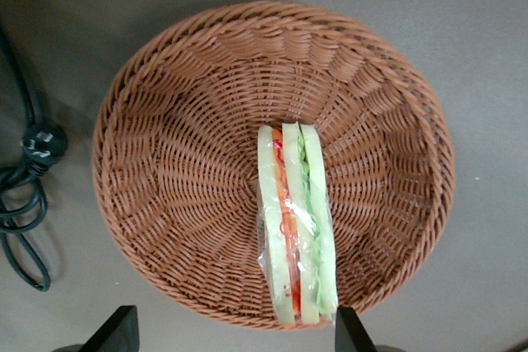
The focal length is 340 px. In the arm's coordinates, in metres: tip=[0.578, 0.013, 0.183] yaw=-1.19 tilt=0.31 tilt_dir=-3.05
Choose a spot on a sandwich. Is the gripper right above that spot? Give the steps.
Sandwich: at (295, 224)
Spot straight below the gripper: (259, 212)
Error right in the picture: about 0.027 m
Error up in the picture: about -0.005 m
Picture right, in the arm's axes = (cos(yaw), sin(yaw)) = (cos(-1.19), sin(-1.19)) = (0.372, -0.928)
Picture up, in the arm's axes = (-sin(yaw), cos(yaw)) = (0.928, 0.372)
Move = error right * picture right + error up * picture up = 0.027 * (0.372, -0.928) + (-0.005) * (0.928, 0.372) = (0.005, -0.027) m
Goal = tip + move = (0.578, 0.013) + (0.005, -0.027) = (0.583, -0.014) m
Length of the move = sqrt(0.005^2 + (-0.027)^2) = 0.027 m
Lined up (within 0.02 m)? 0.027 >= 0.02, so no
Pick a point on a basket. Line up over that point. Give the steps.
Basket: at (159, 162)
Spot straight below the gripper: (259, 212)
Error right in the picture: about -0.102 m
Error up in the picture: about 0.012 m
Picture right, in the arm's axes = (cos(yaw), sin(yaw)) = (cos(-1.19), sin(-1.19)) = (0.372, -0.928)
Picture up, in the arm's axes = (-sin(yaw), cos(yaw)) = (0.928, 0.372)
Move = error right * picture right + error up * picture up = -0.102 * (0.372, -0.928) + 0.012 * (0.928, 0.372) = (-0.027, 0.099) m
Goal = tip + move = (0.578, 0.013) + (-0.027, 0.099) = (0.551, 0.112) m
Length of the move = sqrt((-0.027)^2 + 0.099^2) = 0.103 m
Lined up before moving (within 0.02 m)? 0.103 >= 0.02, so no
